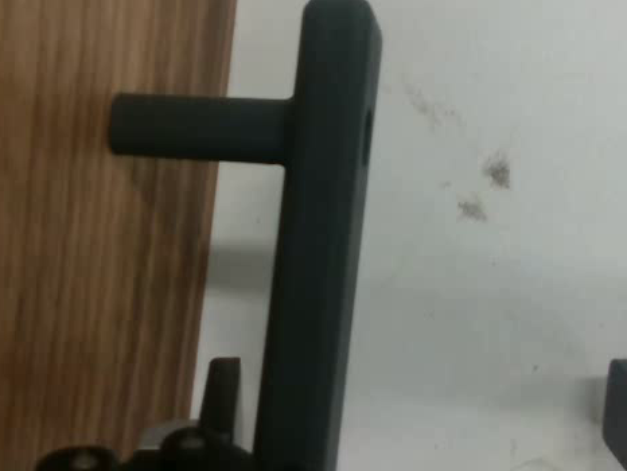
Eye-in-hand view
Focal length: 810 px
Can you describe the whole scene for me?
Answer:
A long dark bar with a short rod sticking out of its side runs up the middle of the view. Behind it are a brown wood-grain surface on the left and a pale, slightly smudged surface on the right. More dark parts show at the bottom left and at the right edge.
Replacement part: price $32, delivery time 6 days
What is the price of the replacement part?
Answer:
$32
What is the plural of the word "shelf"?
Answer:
Shelves
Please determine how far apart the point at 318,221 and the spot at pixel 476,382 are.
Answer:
approximately 0.087 meters
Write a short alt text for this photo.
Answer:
Close view of a dark bar with a side rod in front of wood-grain and white surfaces.
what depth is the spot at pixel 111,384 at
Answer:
approximately 0.185 meters
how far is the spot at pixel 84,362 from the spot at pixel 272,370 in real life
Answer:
approximately 0.045 meters
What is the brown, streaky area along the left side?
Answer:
It is a surface with a wood-grain look.
